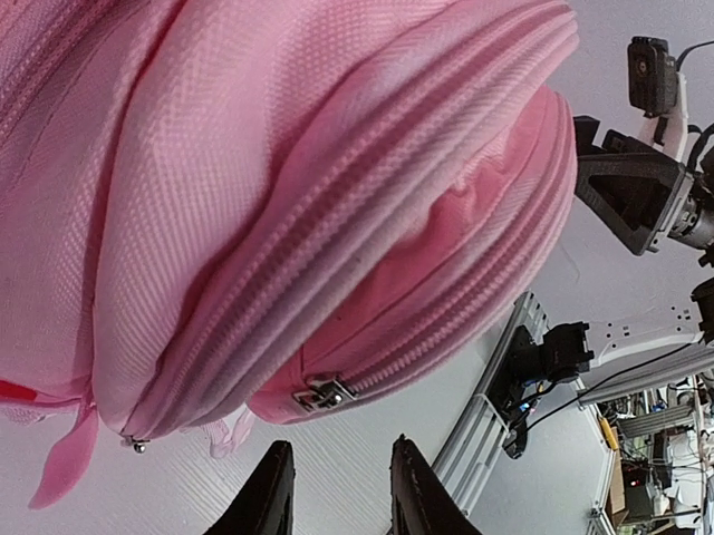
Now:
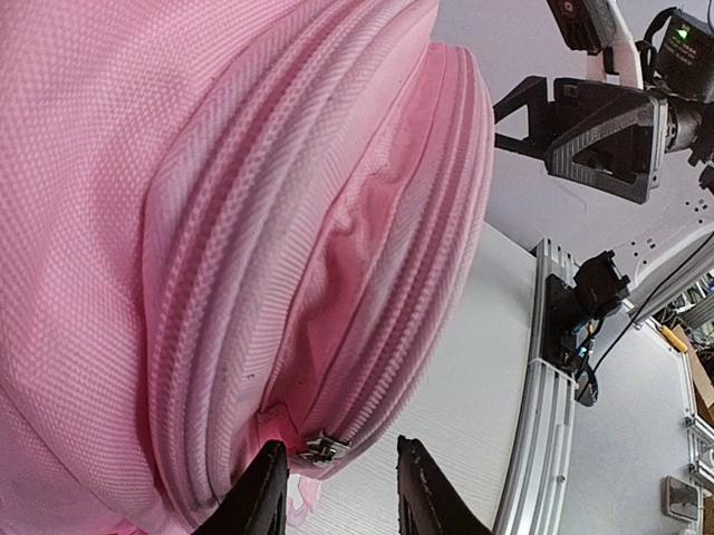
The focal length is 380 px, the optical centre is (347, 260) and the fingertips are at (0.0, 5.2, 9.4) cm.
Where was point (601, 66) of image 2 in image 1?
[652, 134]
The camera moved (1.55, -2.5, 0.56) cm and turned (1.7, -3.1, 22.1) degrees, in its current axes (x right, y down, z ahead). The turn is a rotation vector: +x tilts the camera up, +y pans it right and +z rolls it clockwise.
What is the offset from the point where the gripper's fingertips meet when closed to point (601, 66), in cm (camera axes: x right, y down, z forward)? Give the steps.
Match in image 1: (652, 134)
Lens distortion: too large to triangulate
Depth by eye ≈ 19.2 cm
Right of the camera ≈ 17.0 cm
Down from the camera ≈ -13.0 cm
Offset = (right, down, depth) - fingertips = (17.0, -13.0, 19.2) - (0.0, 5.2, 9.4) = (17.0, -18.2, 9.8) cm
Would closing now pinch that exact spot? no
